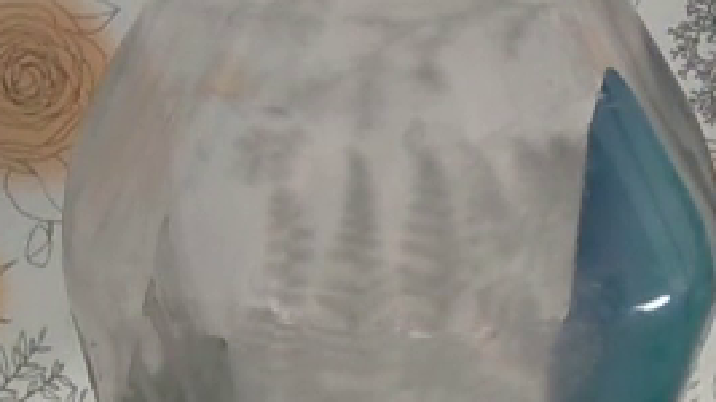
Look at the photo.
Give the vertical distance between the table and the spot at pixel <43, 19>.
Relative to the table, the height of the spot at pixel <43, 19> is 0.0 centimeters.
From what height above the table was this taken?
The camera is 26.9 centimeters above the table.
